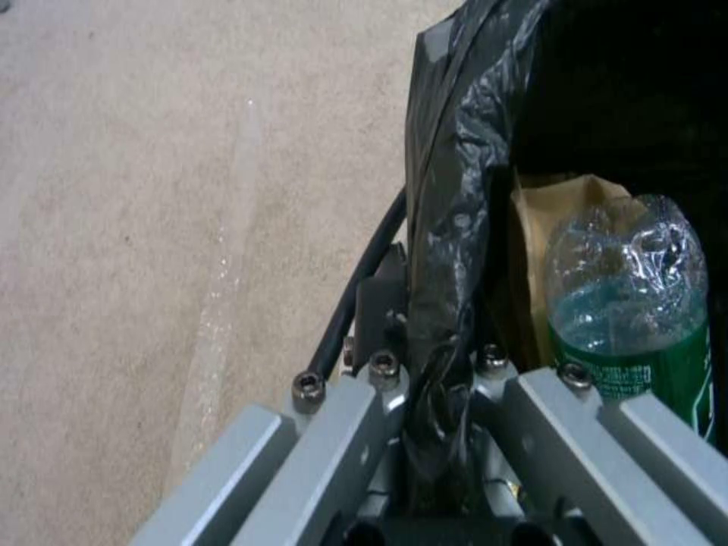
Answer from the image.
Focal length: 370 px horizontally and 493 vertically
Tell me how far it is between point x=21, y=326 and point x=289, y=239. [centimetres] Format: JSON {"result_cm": 39.2}
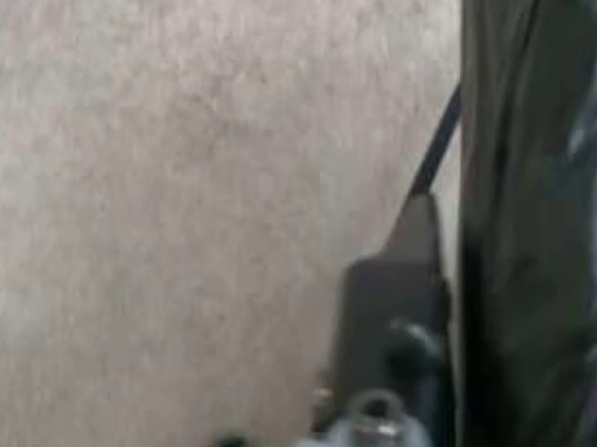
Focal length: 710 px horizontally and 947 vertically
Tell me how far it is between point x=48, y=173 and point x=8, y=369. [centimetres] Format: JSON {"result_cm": 6.2}
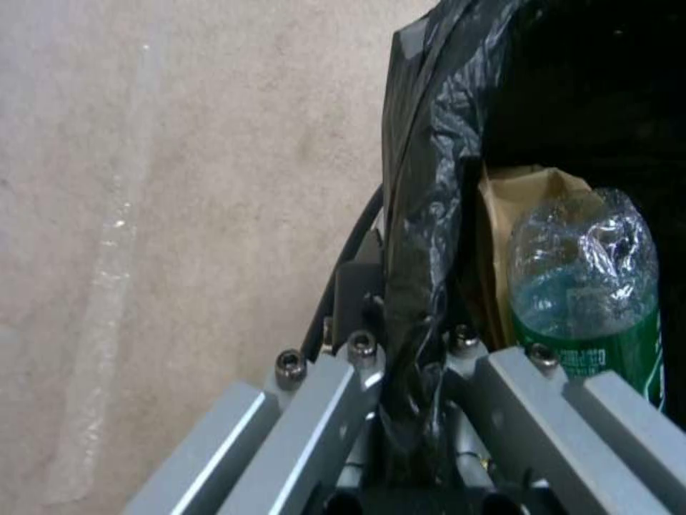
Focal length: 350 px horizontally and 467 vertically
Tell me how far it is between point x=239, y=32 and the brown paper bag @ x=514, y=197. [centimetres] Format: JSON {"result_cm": 58.3}
